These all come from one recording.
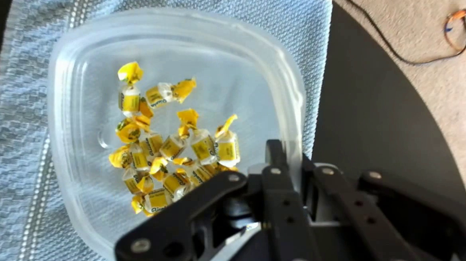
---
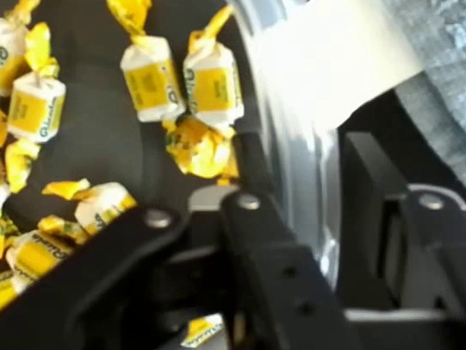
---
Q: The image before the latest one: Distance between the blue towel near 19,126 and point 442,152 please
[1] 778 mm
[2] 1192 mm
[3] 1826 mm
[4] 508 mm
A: 4
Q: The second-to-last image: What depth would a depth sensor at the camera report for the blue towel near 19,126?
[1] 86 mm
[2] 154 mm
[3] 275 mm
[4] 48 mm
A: 3
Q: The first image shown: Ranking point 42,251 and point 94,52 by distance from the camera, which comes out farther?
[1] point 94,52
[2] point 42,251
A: 2
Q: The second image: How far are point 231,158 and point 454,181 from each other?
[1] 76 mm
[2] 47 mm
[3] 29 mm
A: 1
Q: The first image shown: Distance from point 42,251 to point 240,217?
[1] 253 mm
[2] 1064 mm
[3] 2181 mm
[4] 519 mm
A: 1
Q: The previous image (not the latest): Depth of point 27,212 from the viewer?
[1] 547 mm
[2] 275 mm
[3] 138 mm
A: 2
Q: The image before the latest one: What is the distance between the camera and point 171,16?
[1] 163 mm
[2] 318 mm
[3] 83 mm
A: 1
